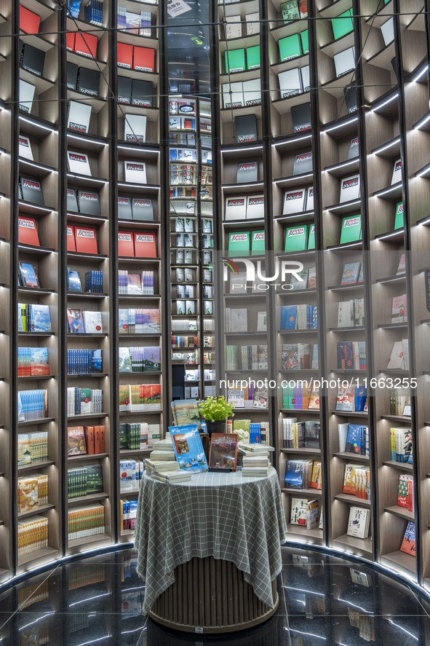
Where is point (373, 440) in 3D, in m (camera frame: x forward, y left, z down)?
(3.90, -1.30, 0.97)

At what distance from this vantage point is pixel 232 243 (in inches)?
188

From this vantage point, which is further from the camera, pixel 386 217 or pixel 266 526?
pixel 386 217

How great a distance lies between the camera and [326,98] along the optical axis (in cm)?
434

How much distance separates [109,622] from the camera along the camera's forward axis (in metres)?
2.99

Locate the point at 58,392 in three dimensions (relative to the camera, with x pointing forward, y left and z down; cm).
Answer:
(413, 136, 60)

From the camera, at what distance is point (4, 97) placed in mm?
3824

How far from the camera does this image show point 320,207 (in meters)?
4.32

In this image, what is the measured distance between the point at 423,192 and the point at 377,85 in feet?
3.66

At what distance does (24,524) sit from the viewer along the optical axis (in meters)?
4.00

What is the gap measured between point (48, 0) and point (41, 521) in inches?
167

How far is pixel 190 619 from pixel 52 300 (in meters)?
2.73

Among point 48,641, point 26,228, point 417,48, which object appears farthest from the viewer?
point 26,228

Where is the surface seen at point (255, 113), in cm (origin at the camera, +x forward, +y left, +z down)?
(478, -41, -210)

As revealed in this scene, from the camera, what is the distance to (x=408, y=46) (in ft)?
11.8

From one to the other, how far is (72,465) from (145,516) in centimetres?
176

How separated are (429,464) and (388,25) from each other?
3.38 metres

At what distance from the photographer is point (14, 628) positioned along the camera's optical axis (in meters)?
2.95

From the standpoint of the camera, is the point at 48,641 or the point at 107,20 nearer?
the point at 48,641

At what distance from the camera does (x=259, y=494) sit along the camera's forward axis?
289 centimetres

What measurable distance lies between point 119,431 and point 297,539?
1918 millimetres

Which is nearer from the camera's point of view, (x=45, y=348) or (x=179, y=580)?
(x=179, y=580)

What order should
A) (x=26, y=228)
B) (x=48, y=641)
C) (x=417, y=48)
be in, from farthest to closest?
(x=26, y=228) → (x=417, y=48) → (x=48, y=641)
